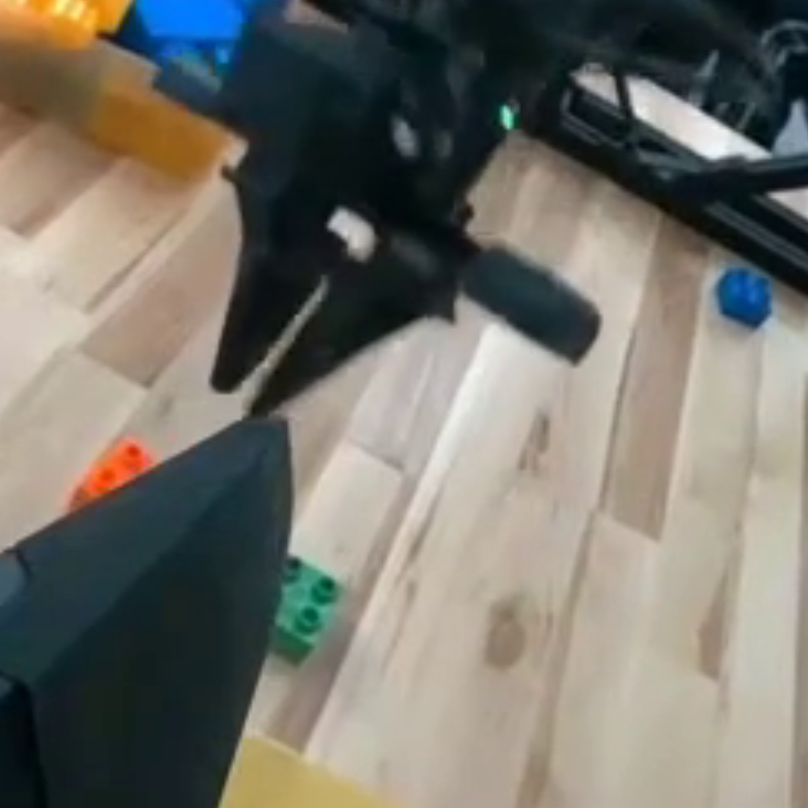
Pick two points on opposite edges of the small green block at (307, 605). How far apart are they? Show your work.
Actual span ~ 3.8 cm
Edge pixels: (298, 662), (314, 567)
Span in pixels = sqrt((314 - 298)**2 + (662 - 567)**2) = 96 px
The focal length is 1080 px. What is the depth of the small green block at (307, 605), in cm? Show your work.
Distance from the camera = focal length * actual span / span in pixels = 1080 * 3.8 / 96 = 42.8 cm
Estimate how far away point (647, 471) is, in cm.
61.0
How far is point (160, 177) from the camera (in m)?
0.592
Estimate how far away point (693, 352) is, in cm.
70.8
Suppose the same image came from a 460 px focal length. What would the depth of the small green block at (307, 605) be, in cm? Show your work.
Distance from the camera = focal length * actual span / span in pixels = 460 * 3.8 / 96 = 18.2 cm
